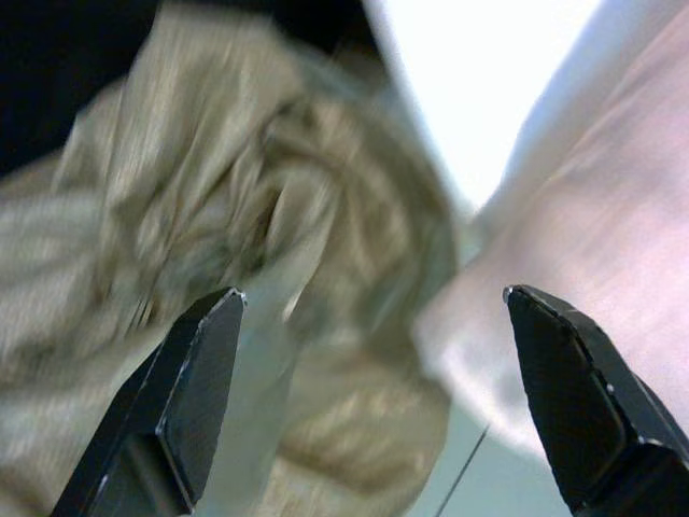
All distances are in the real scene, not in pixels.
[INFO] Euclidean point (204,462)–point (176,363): 24 mm
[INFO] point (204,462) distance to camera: 86 mm
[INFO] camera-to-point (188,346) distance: 80 mm
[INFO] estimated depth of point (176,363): 77 mm
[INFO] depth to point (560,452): 84 mm
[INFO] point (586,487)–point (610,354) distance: 23 mm
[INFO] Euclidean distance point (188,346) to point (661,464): 79 mm
